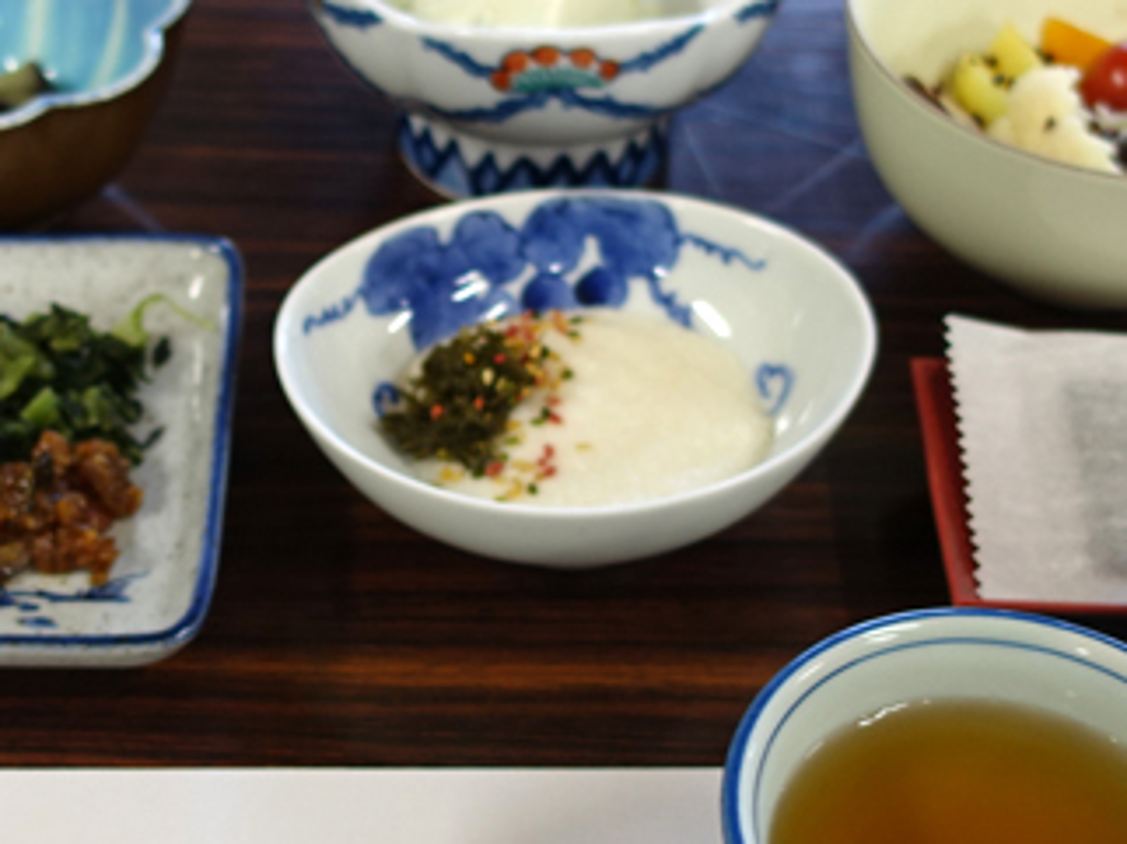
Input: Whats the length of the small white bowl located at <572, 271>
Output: Around 11.7 cm.
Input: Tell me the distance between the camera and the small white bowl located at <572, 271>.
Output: Around 45.9 cm.
